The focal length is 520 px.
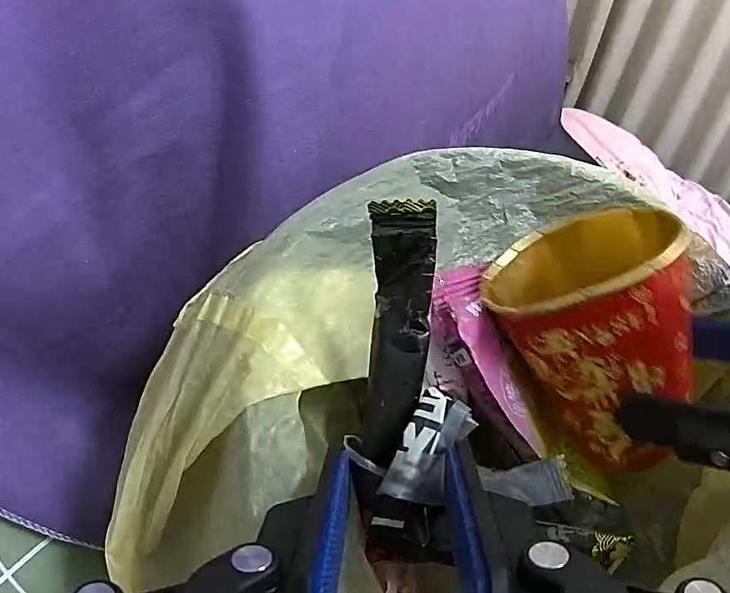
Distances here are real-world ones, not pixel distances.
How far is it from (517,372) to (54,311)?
0.578ft

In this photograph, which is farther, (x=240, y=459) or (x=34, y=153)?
(x=34, y=153)

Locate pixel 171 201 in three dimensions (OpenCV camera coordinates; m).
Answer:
(-0.077, -0.038, 0.193)

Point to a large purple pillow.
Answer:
[107,98]

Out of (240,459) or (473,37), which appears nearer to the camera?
(240,459)

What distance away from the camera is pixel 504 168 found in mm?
178

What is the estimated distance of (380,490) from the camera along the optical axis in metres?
0.11

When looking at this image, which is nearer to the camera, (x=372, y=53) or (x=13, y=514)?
(x=13, y=514)

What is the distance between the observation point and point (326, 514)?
0.09m

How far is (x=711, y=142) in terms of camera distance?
135.8cm

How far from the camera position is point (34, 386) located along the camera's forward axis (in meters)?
0.18

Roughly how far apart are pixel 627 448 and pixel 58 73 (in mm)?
228

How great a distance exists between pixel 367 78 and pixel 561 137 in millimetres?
733

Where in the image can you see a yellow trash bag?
(231, 374)

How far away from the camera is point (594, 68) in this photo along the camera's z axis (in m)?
1.43

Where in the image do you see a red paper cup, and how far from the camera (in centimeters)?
[591,341], 13.1 centimeters

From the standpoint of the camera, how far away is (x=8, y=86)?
137 mm

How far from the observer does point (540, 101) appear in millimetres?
716

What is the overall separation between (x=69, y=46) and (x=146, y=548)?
163 mm

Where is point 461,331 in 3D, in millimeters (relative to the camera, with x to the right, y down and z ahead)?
(27, 10, 143)
